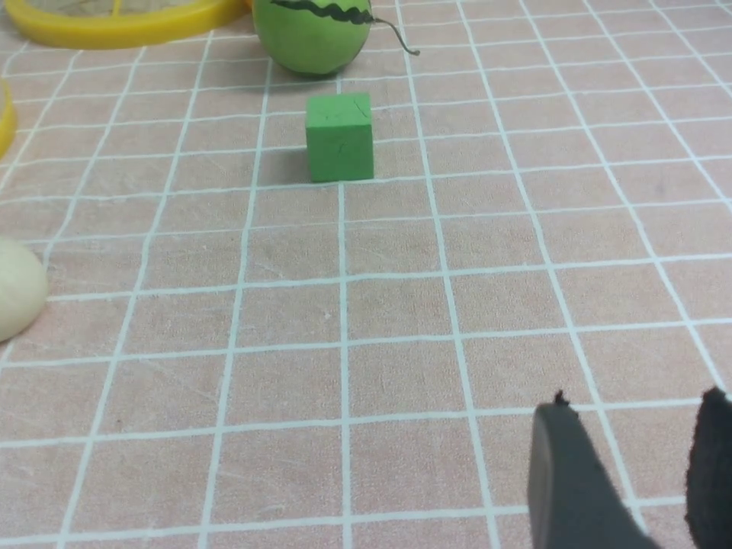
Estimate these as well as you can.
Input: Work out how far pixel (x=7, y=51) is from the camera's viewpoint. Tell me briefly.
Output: From the viewpoint of this photo, pixel (x=7, y=51) is 52.6 cm away.
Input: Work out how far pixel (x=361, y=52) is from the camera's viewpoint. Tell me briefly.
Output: From the viewpoint of this photo, pixel (x=361, y=52) is 49.2 cm away.
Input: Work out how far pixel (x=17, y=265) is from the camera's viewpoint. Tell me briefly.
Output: From the viewpoint of this photo, pixel (x=17, y=265) is 29.9 cm away.
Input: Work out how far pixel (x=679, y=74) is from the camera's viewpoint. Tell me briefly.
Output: From the viewpoint of this photo, pixel (x=679, y=74) is 44.6 cm away.
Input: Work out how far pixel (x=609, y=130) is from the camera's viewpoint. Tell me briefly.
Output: From the viewpoint of this photo, pixel (x=609, y=130) is 40.3 cm away.
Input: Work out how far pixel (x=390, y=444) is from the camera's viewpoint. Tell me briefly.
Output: From the viewpoint of this photo, pixel (x=390, y=444) is 25.7 cm away.
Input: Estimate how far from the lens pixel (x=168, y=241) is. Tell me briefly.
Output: The distance from the camera to pixel (x=168, y=241) is 34.9 cm.
